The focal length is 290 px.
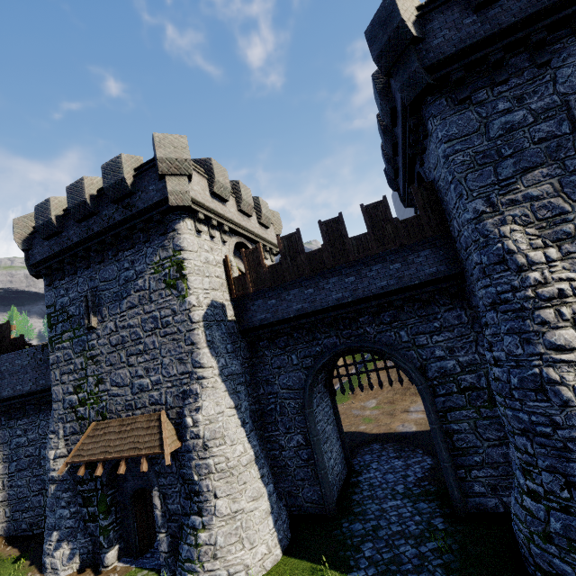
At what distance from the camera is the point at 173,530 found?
11172 millimetres

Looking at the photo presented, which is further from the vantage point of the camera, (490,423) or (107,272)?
(107,272)

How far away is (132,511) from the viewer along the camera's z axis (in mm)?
12516

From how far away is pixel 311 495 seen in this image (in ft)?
41.2

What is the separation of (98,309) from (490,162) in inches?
653

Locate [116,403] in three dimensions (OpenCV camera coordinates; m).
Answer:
(-7.66, 5.17, 12.87)

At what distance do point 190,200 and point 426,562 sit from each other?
1517 centimetres

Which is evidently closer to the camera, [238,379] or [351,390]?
[238,379]

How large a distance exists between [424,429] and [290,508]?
1051cm

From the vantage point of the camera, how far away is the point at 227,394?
11.5 meters

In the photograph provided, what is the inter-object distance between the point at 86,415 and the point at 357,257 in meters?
14.4

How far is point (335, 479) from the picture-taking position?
1364cm

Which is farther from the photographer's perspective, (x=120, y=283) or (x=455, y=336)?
(x=120, y=283)

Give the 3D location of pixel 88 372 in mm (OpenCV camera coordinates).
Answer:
(-9496, 4008, 13719)

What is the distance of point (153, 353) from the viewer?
1233 centimetres

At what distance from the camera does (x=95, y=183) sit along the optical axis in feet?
46.1

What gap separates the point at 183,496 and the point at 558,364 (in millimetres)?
12964

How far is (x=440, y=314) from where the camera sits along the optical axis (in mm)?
11312

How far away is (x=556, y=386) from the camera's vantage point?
6836mm

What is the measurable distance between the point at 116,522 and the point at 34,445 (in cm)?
840

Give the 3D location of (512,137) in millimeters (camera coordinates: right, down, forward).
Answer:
(6341, -4257, 8133)

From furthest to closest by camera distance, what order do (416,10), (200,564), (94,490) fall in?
(94,490)
(200,564)
(416,10)

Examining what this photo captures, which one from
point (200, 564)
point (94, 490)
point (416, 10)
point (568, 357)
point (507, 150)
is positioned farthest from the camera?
point (94, 490)
